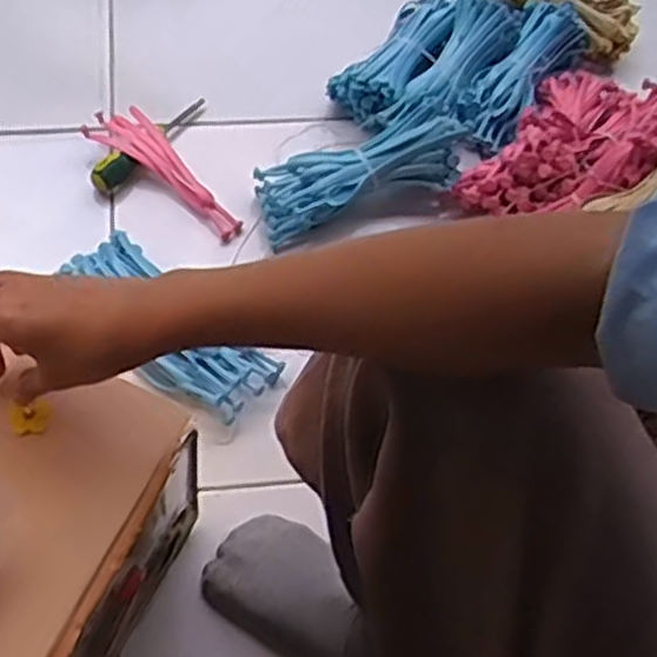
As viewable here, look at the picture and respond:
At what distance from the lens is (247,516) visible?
71.4 centimetres

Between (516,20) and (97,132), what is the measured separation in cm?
46.9

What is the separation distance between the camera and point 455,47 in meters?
0.89

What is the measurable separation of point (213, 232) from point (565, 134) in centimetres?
34.3

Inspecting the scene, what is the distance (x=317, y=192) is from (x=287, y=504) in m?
0.29

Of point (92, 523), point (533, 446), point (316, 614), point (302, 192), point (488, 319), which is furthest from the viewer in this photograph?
point (302, 192)

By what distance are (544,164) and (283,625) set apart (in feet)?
1.52

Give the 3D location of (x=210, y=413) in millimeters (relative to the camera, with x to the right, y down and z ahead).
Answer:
(-103, 73, 735)

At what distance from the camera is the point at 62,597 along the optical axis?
1.433 feet

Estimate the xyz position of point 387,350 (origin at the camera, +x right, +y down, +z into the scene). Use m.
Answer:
(0.025, 0.009, 0.363)

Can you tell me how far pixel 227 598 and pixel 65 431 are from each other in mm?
249

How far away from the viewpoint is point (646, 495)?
41.9cm

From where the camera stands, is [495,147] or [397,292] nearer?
[397,292]

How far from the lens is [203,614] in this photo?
2.239 feet

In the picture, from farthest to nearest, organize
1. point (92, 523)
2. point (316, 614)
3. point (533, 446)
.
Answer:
point (316, 614) > point (92, 523) > point (533, 446)

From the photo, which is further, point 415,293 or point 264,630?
point 264,630

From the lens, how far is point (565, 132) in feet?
2.61

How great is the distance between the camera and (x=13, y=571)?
0.43 meters

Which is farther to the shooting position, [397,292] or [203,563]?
[203,563]

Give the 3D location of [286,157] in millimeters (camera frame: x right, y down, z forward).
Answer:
(-43, -177, 867)

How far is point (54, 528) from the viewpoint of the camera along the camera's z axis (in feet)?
1.46

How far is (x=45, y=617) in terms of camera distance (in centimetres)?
43.1

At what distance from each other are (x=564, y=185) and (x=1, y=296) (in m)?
0.55
